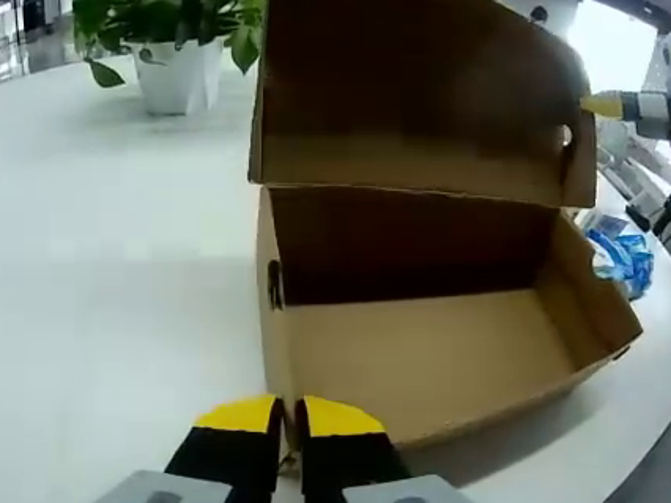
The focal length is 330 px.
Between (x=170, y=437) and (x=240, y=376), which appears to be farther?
(x=240, y=376)

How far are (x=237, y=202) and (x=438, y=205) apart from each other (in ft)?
0.65

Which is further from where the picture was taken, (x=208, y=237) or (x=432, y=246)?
(x=208, y=237)

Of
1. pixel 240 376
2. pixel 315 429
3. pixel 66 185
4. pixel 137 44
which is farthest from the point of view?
pixel 137 44

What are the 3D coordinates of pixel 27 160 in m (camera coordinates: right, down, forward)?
(-0.446, -0.136, 0.315)

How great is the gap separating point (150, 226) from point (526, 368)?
0.36 m

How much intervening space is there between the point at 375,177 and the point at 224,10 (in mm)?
349

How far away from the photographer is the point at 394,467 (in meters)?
0.07

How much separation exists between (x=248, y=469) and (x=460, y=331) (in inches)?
8.80

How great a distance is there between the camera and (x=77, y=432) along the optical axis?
0.14 metres

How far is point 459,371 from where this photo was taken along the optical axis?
22.5 centimetres

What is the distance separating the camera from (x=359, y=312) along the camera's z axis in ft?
0.83

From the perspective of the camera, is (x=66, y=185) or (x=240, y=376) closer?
(x=240, y=376)

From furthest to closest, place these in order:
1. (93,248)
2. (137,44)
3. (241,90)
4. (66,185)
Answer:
1. (241,90)
2. (137,44)
3. (66,185)
4. (93,248)

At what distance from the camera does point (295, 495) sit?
0.15 metres

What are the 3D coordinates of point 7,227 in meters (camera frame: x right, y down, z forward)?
(-0.355, -0.024, 0.228)

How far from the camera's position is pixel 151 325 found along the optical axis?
21.1 cm

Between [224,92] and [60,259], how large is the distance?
45.7 cm

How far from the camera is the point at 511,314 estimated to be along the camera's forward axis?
0.909ft

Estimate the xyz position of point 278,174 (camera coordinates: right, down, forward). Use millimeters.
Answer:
(-36, -50, 207)

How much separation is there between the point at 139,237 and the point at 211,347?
0.442 ft

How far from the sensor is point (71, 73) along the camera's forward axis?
615mm

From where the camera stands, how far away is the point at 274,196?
20.5 cm
